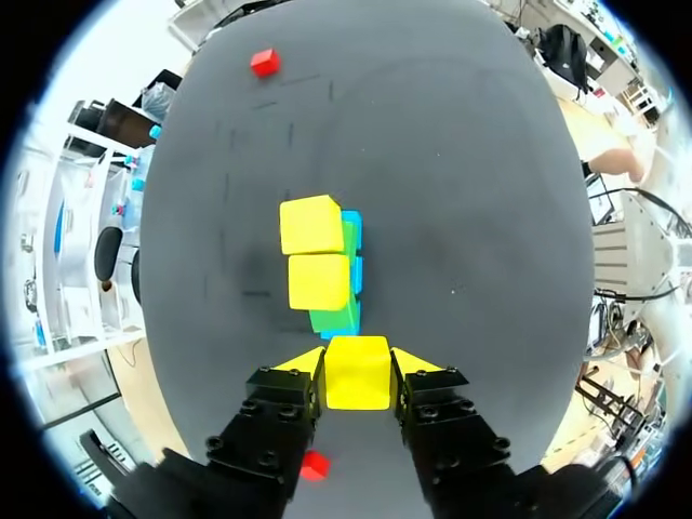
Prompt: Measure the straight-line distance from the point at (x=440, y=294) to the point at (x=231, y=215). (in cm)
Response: ~23.6 centimetres

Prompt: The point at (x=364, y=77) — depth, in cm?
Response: It's roughly 21.0 centimetres from the lens.

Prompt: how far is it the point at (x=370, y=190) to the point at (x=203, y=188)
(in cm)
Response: Best guess: 21.2 centimetres.

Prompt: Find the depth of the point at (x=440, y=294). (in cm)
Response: The camera is 20.0 centimetres from the point at (x=440, y=294).

